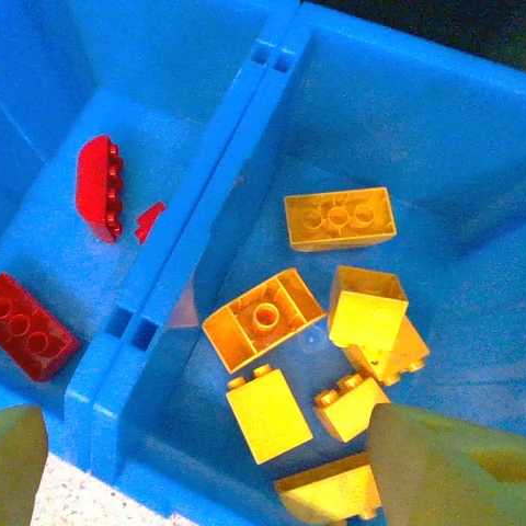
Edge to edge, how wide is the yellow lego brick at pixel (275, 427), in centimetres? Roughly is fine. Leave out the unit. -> 3
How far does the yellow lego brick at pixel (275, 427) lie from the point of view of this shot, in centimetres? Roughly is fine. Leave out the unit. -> 22
